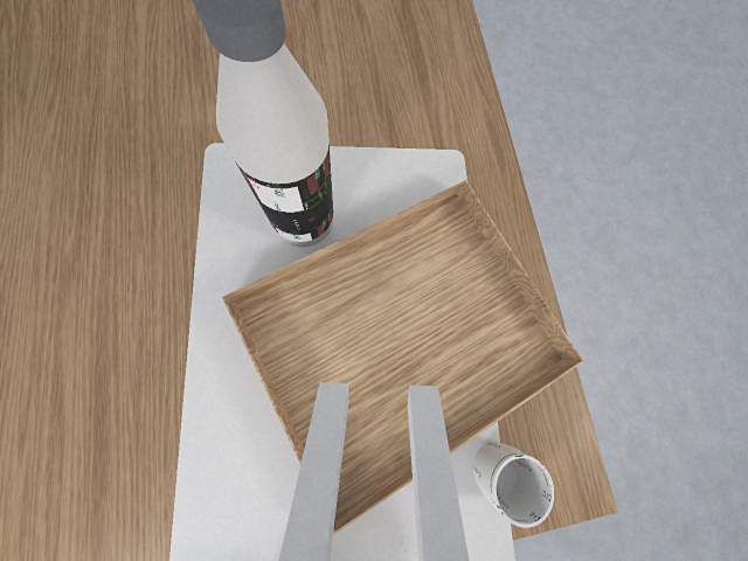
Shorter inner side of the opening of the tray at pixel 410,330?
approx. 19 cm
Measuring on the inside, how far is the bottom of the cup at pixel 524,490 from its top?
approx. 4 cm
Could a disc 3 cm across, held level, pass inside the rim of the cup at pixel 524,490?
yes
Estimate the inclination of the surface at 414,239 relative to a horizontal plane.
approx. 0°
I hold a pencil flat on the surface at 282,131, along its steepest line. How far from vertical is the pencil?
approx. 24°
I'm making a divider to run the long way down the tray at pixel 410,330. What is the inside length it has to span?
approx. 24 cm
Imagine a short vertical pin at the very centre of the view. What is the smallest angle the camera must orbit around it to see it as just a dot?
approx. 14°
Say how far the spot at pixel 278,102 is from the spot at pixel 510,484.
approx. 33 cm
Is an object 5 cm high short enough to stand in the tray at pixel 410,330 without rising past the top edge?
no
